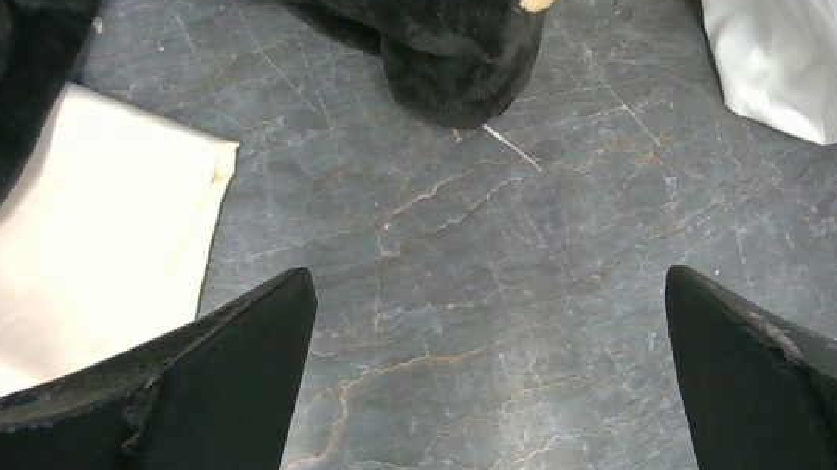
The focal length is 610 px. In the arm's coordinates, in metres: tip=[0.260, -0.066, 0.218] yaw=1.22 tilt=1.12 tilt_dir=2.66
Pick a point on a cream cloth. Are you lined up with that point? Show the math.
Cream cloth: pixel (99, 233)
Where the gripper would land if lowered straight down: (398, 313)
Error right in the image ≈ -0.153 m
Error up in the image ≈ 0.039 m
Image right, in the arm's axes = (cos(yaw), sin(yaw)) = (cos(1.22), sin(1.22)) = (0.344, 0.939)
Image up, in the arm's axes = (-sin(yaw), cos(yaw)) = (-0.939, 0.344)
Move = error right * image right + error up * image up = -0.153 * (0.344, 0.939) + 0.039 * (-0.939, 0.344) = (-0.089, -0.130) m
New position = tip + move = (0.260, -0.066) + (-0.089, -0.130) = (0.171, -0.196) m
Distance to move = sqrt((-0.089)^2 + (-0.130)^2) = 0.158 m
Lined up (within 0.02 m)? 0.158 >= 0.02, so no
